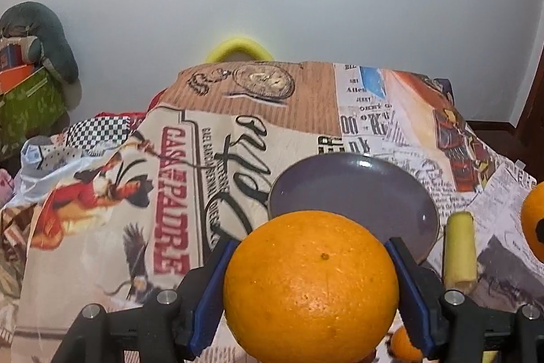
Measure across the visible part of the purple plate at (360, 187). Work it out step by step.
True span: about 19.7 cm
Opposite edges: (280, 174), (438, 222)
Apparent span = sqrt((438 - 280)^2 + (222 - 174)^2) = 165 px
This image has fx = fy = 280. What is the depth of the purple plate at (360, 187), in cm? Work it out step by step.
Depth = focal length * true span / apparent span = 280 * 19.7 / 165 = 33.4 cm
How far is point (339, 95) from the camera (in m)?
0.577
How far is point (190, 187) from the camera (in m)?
0.322
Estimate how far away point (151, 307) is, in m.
0.064
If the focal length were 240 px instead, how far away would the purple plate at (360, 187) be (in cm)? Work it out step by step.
Depth = focal length * true span / apparent span = 240 * 19.7 / 165 = 28.7 cm
